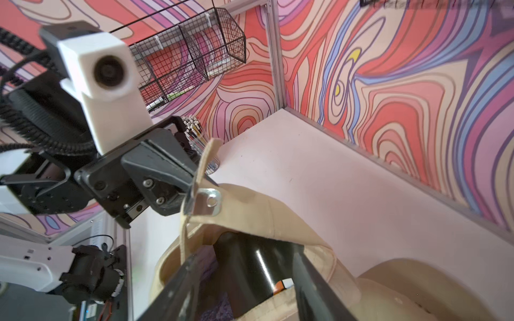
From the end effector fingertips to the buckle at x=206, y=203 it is 0.042 m.
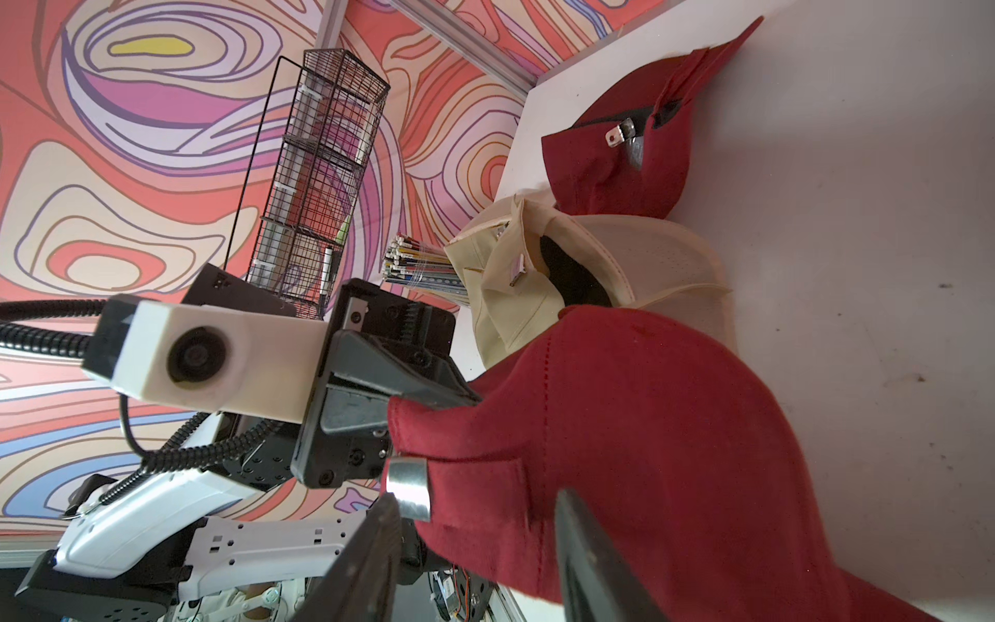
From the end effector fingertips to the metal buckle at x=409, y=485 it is 0.031 m.
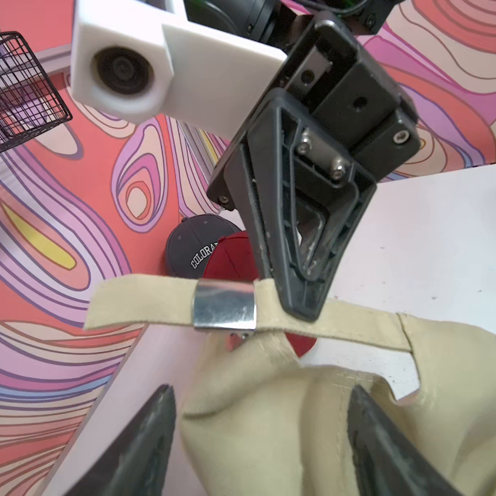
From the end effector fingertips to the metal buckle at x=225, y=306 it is 0.032 m.
